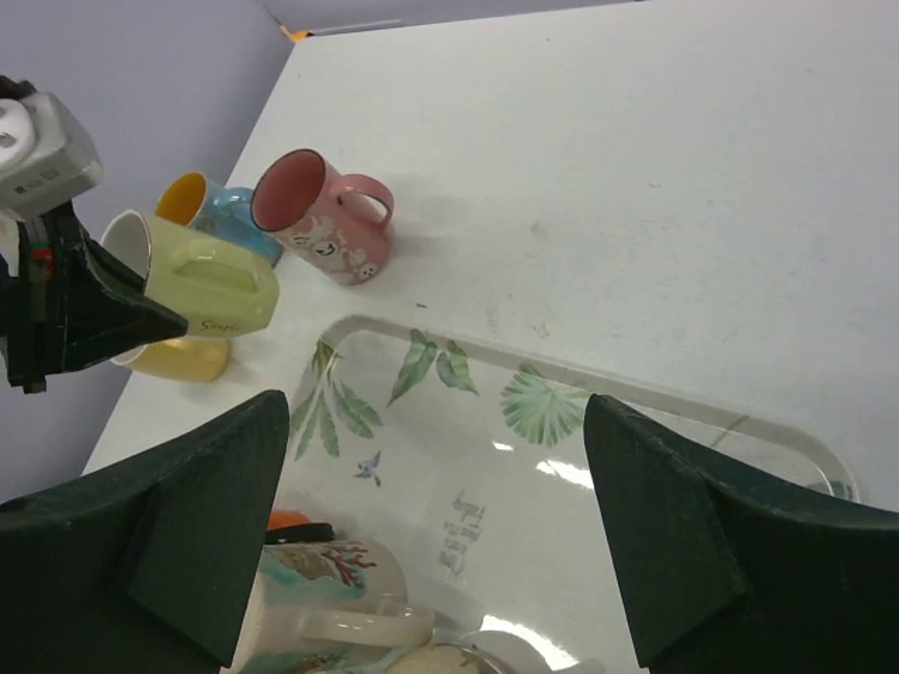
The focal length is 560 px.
> Were the green mug at x=214, y=281 dragged directly toward the gripper, would it drift right or left in this view?
right
> When the gripper slides sideways to push the pink mug at x=316, y=209, which side of the gripper leads, right or left, from the camera's view?
left
> If the right half of the photo were blacked out, could you still see the green mug at x=214, y=281?
yes
